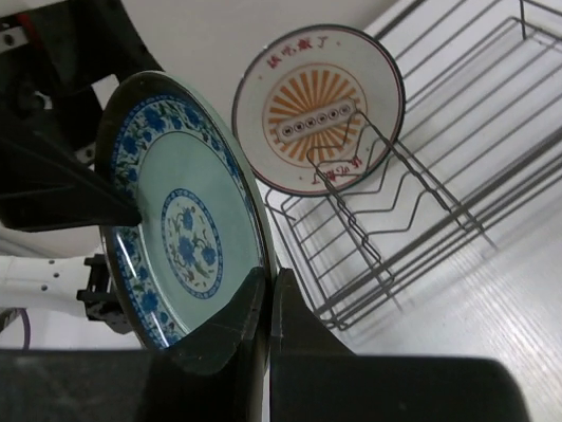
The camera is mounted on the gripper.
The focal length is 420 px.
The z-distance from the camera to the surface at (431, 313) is forty centimetres.
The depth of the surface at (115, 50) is twenty-seven centimetres.
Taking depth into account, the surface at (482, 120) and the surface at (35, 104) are forty-three centimetres apart.
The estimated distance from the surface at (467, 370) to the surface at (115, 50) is thirty centimetres.
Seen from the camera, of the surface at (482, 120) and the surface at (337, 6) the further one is the surface at (337, 6).
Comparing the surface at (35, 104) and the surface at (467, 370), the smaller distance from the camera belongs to the surface at (467, 370).
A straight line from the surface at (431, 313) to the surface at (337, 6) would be fifty-one centimetres long.
